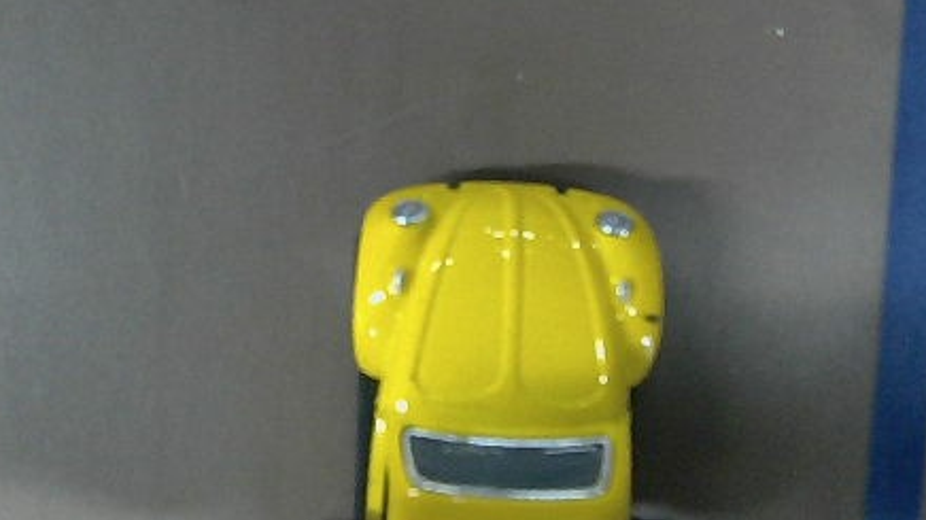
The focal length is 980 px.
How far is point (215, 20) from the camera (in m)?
0.17
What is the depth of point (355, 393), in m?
0.18
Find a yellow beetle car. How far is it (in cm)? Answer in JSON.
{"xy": [510, 298], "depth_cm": 14.3}
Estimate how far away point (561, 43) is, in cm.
17.0
